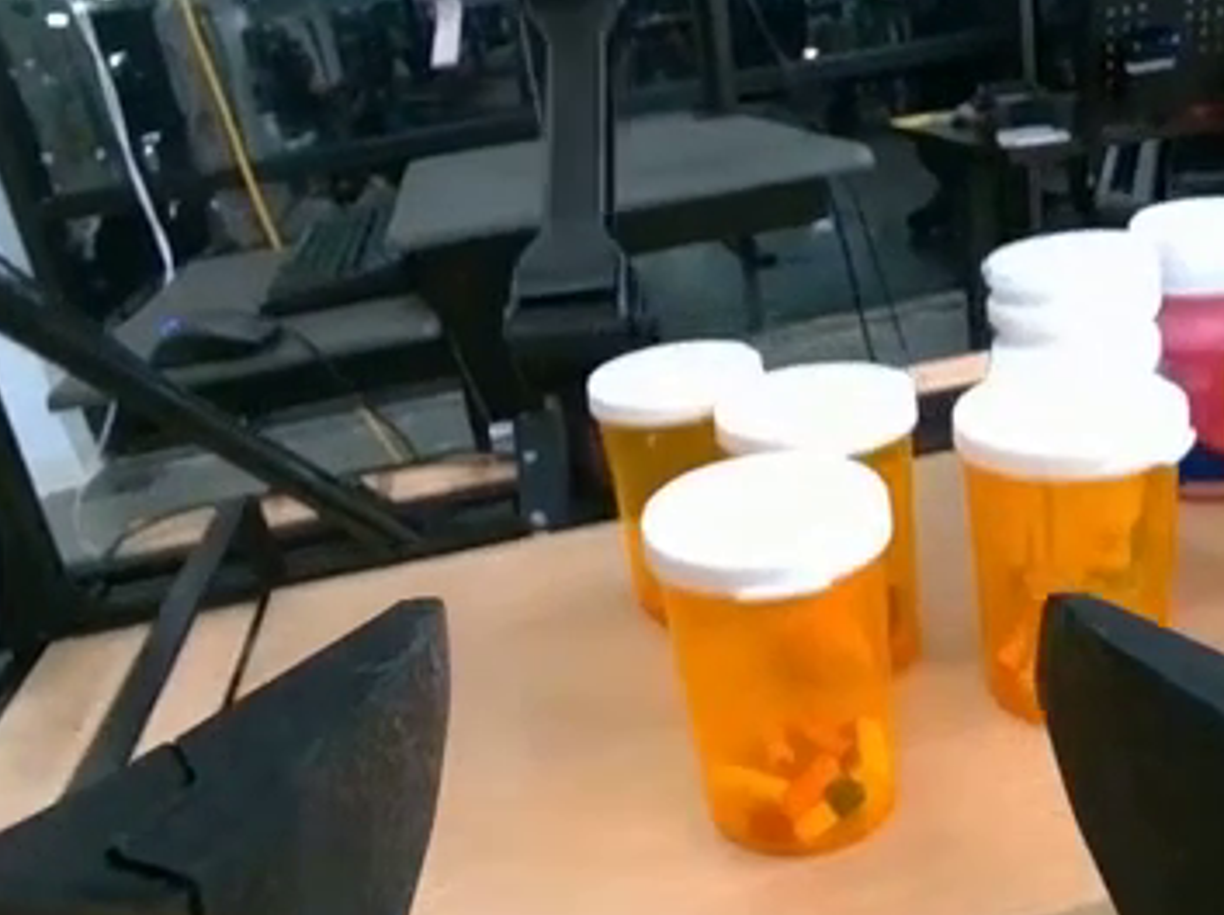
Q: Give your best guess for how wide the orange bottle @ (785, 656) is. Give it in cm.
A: 3.9
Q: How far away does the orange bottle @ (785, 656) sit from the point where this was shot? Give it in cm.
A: 19.5
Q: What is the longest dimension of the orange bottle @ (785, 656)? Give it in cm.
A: 7.6
